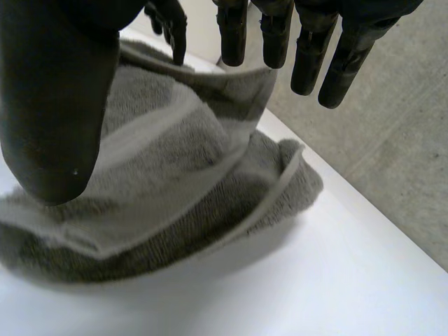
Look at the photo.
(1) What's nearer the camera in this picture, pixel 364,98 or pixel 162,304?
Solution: For pixel 364,98 versus pixel 162,304, closer to the camera is pixel 162,304.
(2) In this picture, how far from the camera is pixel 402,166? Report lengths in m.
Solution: The distance between the camera and pixel 402,166 comes out to 0.565 m.
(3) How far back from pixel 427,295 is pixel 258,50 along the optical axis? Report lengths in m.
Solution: The camera's distance to pixel 258,50 is greater than its distance to pixel 427,295 by 0.471 m.
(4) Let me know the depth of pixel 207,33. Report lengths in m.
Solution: Pixel 207,33 lies at roughly 0.889 m from the camera.
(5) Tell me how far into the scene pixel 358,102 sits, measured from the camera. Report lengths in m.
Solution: The picture puts pixel 358,102 at a depth of 0.629 m.
